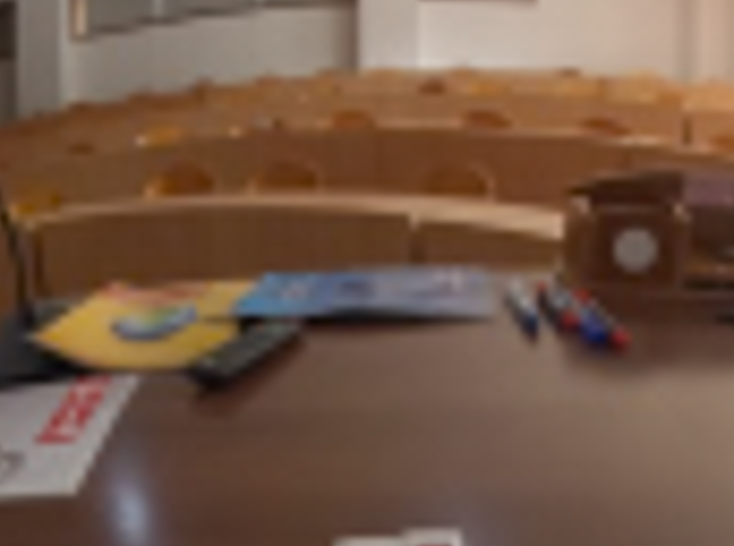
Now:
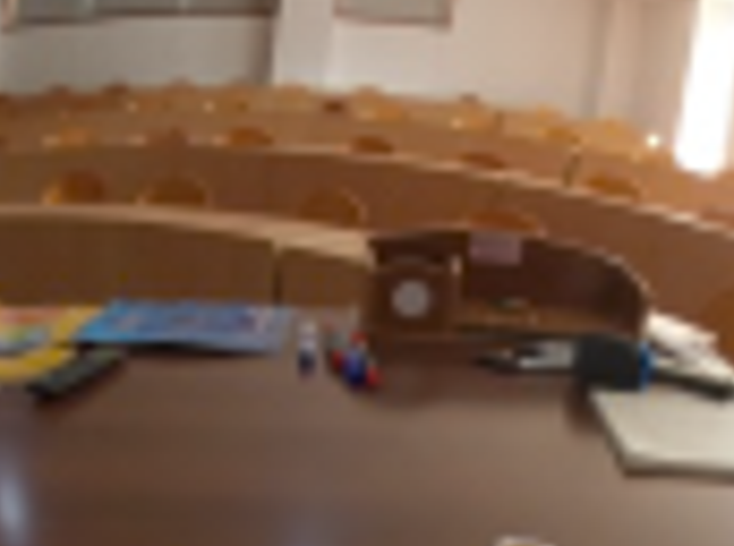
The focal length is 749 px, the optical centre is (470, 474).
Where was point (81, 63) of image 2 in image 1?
[162, 66]
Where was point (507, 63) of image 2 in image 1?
[600, 32]
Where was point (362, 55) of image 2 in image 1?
[450, 35]
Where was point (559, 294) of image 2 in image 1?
out of view
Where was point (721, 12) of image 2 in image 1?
out of view
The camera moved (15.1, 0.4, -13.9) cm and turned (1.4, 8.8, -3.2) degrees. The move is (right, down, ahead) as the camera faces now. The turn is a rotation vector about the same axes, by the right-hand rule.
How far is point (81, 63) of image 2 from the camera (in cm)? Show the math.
Match in image 1: (162, 66)
Lens distortion: too large to triangulate
Depth by eye ≈ 630.5 cm
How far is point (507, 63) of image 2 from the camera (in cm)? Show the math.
Match in image 1: (600, 32)
Lens distortion: too large to triangulate
Depth by eye ≈ 703.2 cm
